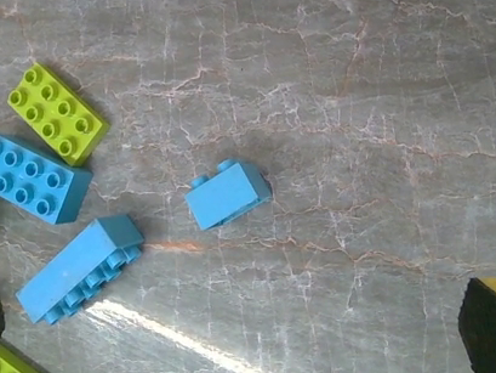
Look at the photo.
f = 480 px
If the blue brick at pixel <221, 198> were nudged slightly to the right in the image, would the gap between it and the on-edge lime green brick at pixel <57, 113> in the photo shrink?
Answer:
no
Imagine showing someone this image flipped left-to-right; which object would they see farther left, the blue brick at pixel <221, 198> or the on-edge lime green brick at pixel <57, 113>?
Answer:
the blue brick
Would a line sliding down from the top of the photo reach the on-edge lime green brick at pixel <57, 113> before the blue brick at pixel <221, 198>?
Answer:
yes
